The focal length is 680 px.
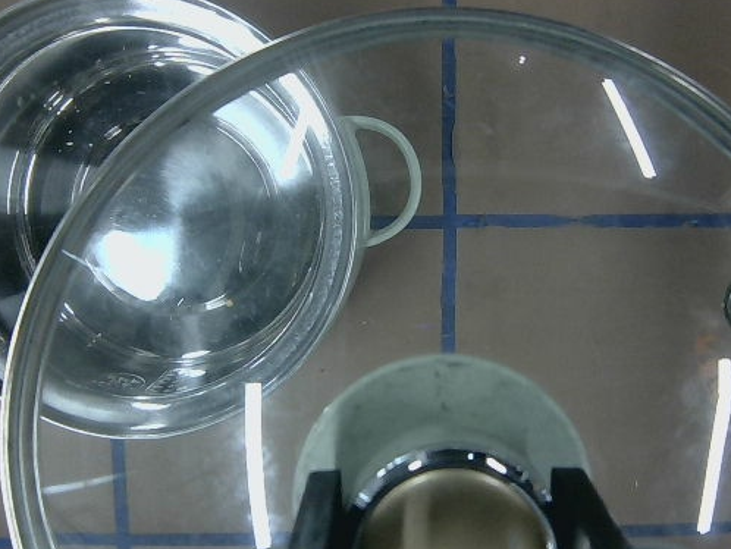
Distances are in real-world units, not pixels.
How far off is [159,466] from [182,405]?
0.147m

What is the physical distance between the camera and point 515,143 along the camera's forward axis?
485mm

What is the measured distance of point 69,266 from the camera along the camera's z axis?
7.64 inches

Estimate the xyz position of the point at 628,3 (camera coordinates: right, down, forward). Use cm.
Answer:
(18.7, -19.2, 47.4)

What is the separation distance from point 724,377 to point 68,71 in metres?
0.492

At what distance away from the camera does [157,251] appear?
421mm

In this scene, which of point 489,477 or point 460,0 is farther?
point 460,0

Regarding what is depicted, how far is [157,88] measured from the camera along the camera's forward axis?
17.18 inches

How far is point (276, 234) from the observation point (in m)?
0.415

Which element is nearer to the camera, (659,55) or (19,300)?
(19,300)

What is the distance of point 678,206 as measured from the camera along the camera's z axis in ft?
1.605

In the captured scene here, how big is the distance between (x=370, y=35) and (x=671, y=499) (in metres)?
0.470

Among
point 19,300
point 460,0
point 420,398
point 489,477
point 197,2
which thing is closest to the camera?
point 489,477

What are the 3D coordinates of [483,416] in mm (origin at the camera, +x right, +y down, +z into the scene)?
(27, 32, 154)

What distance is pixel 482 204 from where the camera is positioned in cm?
49.0

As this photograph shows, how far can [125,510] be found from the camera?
1.695 feet

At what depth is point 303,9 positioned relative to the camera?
0.476 meters

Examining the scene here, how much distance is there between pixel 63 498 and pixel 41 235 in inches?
8.00

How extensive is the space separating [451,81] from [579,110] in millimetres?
94

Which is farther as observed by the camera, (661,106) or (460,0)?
(460,0)

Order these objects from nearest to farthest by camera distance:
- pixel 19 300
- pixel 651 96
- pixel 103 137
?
pixel 651 96 → pixel 19 300 → pixel 103 137

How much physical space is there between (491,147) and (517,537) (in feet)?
1.266

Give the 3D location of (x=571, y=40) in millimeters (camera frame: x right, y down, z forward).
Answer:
(53, -61, 174)
